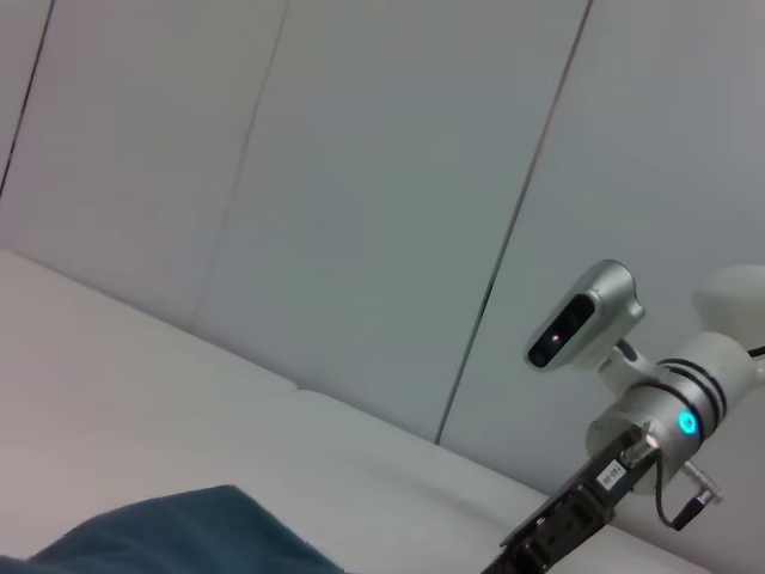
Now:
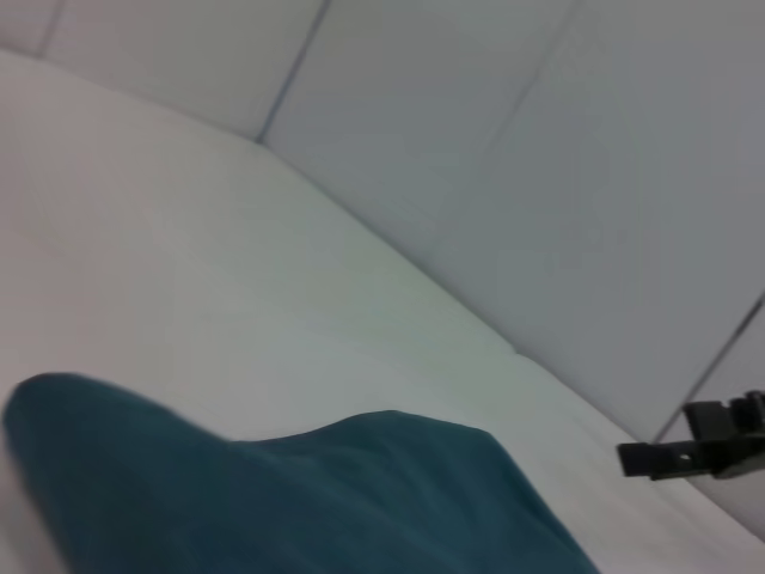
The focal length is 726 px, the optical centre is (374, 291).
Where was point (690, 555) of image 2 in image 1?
[479, 533]
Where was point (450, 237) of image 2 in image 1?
[210, 293]
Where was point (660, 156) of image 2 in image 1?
[376, 176]
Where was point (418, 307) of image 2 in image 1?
[188, 374]
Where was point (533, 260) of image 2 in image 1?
[293, 296]
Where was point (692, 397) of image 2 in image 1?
[459, 384]
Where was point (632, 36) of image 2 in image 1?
[325, 72]
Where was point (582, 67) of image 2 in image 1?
[289, 108]
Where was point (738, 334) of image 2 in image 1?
[480, 318]
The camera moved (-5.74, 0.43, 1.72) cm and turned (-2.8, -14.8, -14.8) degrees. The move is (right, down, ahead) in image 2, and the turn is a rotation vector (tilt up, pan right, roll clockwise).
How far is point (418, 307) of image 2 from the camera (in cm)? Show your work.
Same point in image 1: (188, 374)
Lens distortion: small
Without the rotation = (188, 374) rotated by (2.8, 14.8, 14.8) degrees = (368, 312)
Disparity in x = 368 - 418 = -50 px
Pixels from centre = 368 - 374 = -6 px
Depth = (focal length · move right - pixels from centre · move ahead) / disparity = (726 · (-5.74) - (-6) · 1.72) / (-50) = (-4167.24 - (-10.32)) / (-50) = -4156.92 / (-50) = 83.1 cm
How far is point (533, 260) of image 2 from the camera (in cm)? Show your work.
Same point in image 1: (293, 296)
Lens distortion: small
Without the rotation = (293, 296) rotated by (2.8, 14.8, 14.8) degrees = (486, 264)
Disparity in x = 486 - 533 = -47 px
Pixels from centre = 486 - 374 = 112 px
Depth = (focal length · move right - pixels from centre · move ahead) / disparity = (726 · (-5.74) - 112 · 1.72) / (-47) = (-4167.24 - 192.64) / (-47) = -4359.88 / (-47) = 92.8 cm
